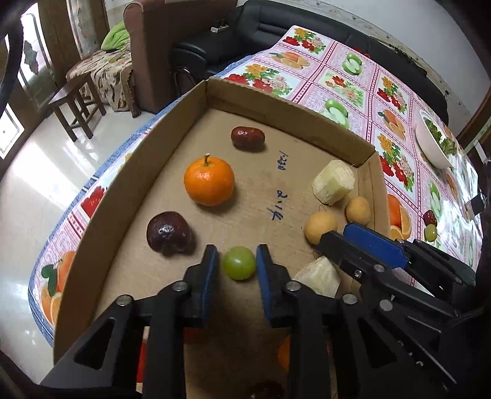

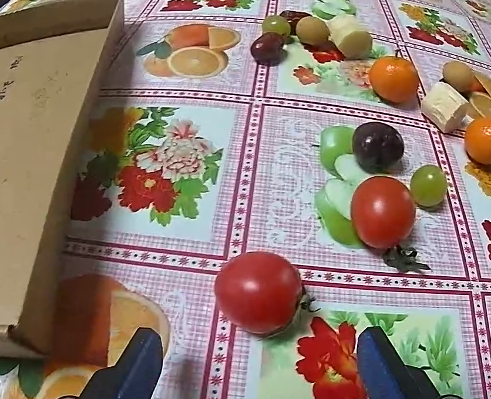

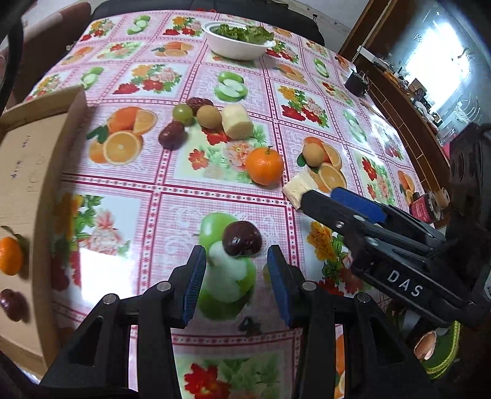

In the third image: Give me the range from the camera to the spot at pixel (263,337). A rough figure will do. approximately 12 cm
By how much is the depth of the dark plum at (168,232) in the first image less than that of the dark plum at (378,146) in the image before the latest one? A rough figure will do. 8 cm
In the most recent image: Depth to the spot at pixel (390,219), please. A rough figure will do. approximately 13 cm
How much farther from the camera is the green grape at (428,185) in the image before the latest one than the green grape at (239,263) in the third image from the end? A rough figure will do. 7 cm
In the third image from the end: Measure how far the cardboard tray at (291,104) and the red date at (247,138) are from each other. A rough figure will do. approximately 6 cm
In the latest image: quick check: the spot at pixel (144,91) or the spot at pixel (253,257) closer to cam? the spot at pixel (253,257)
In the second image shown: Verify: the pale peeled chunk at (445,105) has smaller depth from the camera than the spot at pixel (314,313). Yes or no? no
